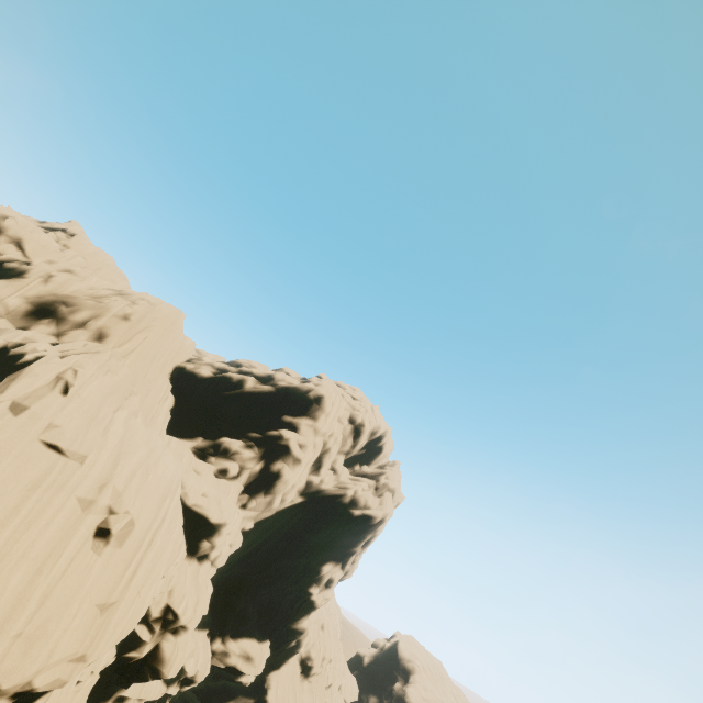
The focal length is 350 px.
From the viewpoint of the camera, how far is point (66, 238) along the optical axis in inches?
1571

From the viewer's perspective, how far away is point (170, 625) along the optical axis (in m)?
21.8

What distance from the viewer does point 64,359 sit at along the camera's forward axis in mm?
18047

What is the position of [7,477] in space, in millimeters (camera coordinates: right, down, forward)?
(-12713, 4643, 12977)

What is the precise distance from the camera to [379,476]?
140 feet

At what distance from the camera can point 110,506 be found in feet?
51.8

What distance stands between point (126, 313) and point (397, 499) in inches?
1461

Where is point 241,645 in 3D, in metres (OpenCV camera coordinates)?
(-11.25, 29.94, 35.81)

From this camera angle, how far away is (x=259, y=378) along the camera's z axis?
121 feet

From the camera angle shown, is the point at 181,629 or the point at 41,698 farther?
the point at 181,629

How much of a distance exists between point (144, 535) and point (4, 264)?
23220 mm

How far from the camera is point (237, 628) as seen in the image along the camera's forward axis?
120ft

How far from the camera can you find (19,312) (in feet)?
71.5

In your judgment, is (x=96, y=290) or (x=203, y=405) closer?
(x=96, y=290)

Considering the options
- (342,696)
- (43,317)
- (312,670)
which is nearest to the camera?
(43,317)

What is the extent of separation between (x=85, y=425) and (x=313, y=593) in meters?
35.7

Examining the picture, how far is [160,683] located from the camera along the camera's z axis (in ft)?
88.8

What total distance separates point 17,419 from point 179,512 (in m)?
10.6

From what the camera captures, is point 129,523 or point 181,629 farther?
point 181,629

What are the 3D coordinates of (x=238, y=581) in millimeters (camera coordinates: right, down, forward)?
(-12132, 24796, 37875)

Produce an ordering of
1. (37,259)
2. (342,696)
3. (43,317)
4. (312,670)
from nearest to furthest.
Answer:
(43,317)
(37,259)
(312,670)
(342,696)

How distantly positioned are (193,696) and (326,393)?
42.6 metres

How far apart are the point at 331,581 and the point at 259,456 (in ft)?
75.2
